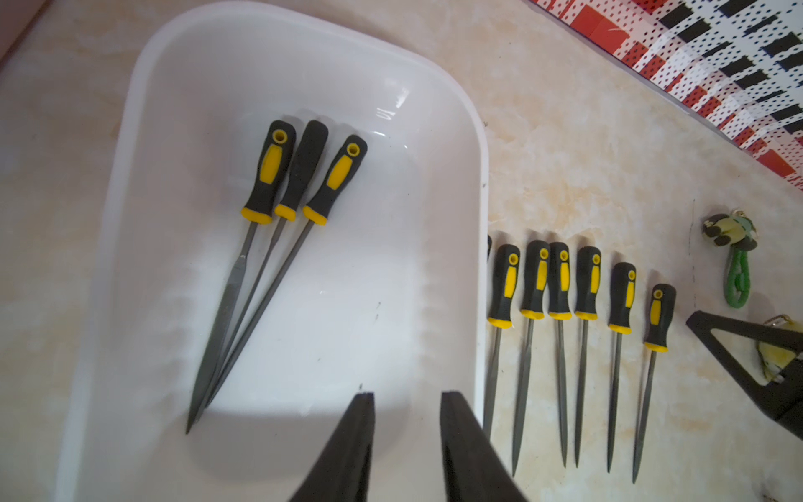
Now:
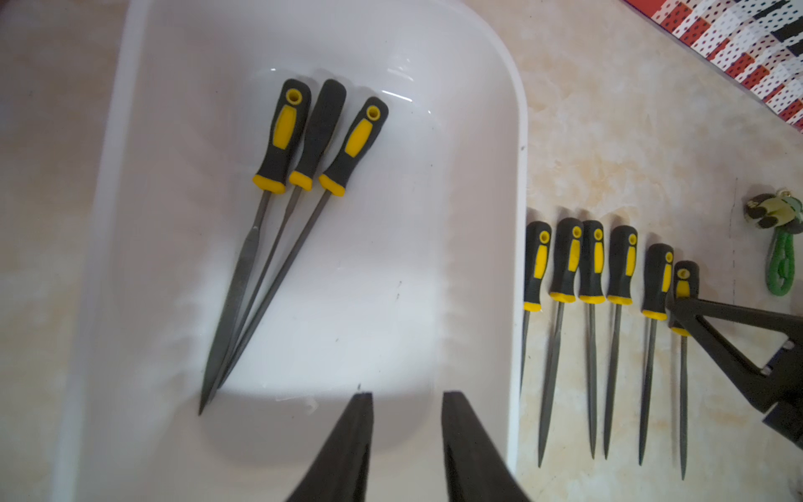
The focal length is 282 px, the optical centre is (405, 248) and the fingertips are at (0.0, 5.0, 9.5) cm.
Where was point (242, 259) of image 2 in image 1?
[230, 286]
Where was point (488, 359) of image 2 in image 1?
[456, 375]
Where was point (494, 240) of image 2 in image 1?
[462, 265]
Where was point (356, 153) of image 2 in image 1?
[337, 186]
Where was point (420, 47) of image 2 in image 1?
[393, 94]
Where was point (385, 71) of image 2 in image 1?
[365, 111]
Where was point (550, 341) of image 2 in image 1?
[522, 356]
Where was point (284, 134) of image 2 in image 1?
[270, 170]
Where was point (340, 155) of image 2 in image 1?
[322, 188]
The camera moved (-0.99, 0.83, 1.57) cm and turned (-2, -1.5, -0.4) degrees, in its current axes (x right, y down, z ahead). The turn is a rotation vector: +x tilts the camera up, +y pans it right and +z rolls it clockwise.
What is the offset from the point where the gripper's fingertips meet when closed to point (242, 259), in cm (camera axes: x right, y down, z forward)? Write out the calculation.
Same point in image 1: (230, 286)
Lens distortion: small, but non-square pixels can throw off triangulation
Estimated depth ≈ 15.7 cm
Right of the camera = (x − centre x) × depth ÷ focal length = (242 − 405) × 15.7 ÷ 282 = -9.1 cm
Down from the camera = (y − centre y) × depth ÷ focal length = (259 − 248) × 15.7 ÷ 282 = 0.6 cm
Offset = (right, down, depth) − fingertips = (-9.1, 0.6, 15.7) − (0.0, 5.0, 9.5) = (-9.1, -4.4, 6.2) cm
Would closing now pinch that exact spot? no
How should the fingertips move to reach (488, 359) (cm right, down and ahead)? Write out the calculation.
Same point in image 1: (456, 375)
Lens distortion: small
Without the rotation = (456, 375) rotated by (2, 1.5, 0.4) degrees = (462, 364)
Shift in x = 462 − 488 = -26 px
Pixels from centre = 462 − 405 = 57 px
Depth = (focal length × move right − pixels from centre × move ahead) ÷ shift = (282 × (-0.99) − 57 × 1.57) ÷ (-26) = (-279.18 − 89.49) ÷ (-26) = -368.67 ÷ (-26) = 14.2 cm
Right of the camera ≈ 4.1 cm
Down from the camera ≈ 5.3 cm
Offset = (right, down, depth) − fingertips = (4.1, 5.3, 14.2) − (0.0, 5.0, 9.5) = (4.1, 0.3, 4.7) cm
Would closing now pinch that exact spot? no
